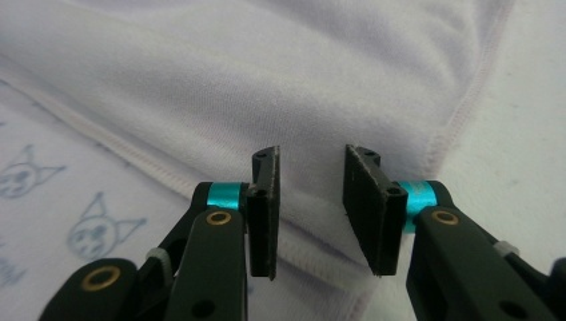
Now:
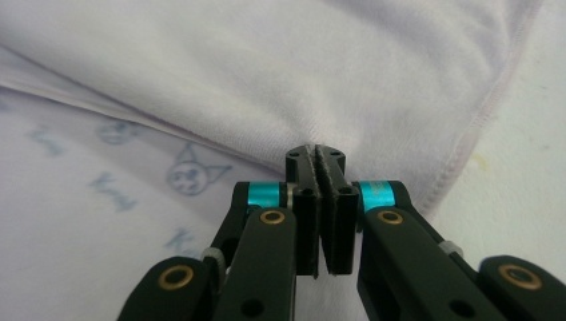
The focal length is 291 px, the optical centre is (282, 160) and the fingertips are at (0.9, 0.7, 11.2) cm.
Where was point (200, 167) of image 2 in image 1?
[110, 223]
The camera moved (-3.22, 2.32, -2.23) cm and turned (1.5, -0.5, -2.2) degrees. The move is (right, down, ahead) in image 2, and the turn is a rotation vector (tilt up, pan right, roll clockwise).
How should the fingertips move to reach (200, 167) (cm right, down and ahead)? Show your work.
Match in image 1: (110, 223)
Lens distortion: small
Corrected for the turn = (110, 223) rotated by (-1.5, 0.5, 2.2) degrees = (110, 224)
Disparity in x = 110 - 200 = -90 px
Pixels from centre = 110 - 282 = -172 px
Depth = (focal length * move right - pixels from centre * move ahead) / disparity = (291 * (-3.22) - (-172) * (-2.23)) / (-90) = (-937.02 - 383.56) / (-90) = -1320.58 / (-90) = 14.7 cm
Right of the camera = (x - centre x) * depth / focal length = (200 - 282) * 14.7 / 291 = -4.1 cm
Down from the camera = (y - centre y) * depth / focal length = (167 - 160) * 14.7 / 291 = 0.4 cm
Offset = (right, down, depth) - fingertips = (-4.1, 0.4, 14.7) - (0.9, 0.7, 11.2) = (-5.0, -0.3, 3.5) cm
Is that point where the fingertips would close? no
